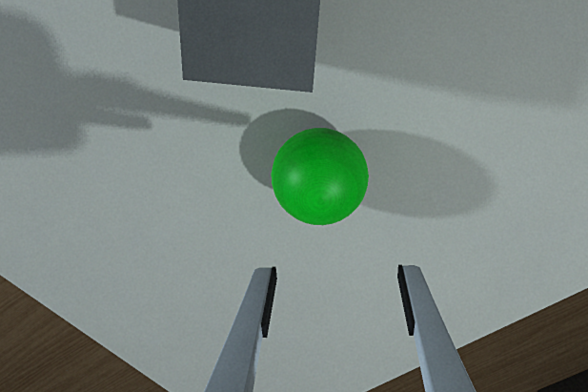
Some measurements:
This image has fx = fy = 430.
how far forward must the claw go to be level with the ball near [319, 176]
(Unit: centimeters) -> 7.3 cm
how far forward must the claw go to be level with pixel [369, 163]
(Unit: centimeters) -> 12.8 cm
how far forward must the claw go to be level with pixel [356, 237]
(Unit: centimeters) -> 12.8 cm
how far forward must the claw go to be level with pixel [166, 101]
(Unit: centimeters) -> 12.3 cm
